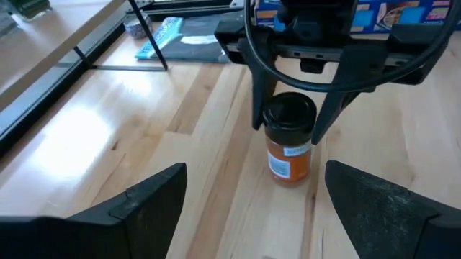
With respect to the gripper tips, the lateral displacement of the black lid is four centimetres right.
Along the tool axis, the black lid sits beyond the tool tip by nine centimetres.
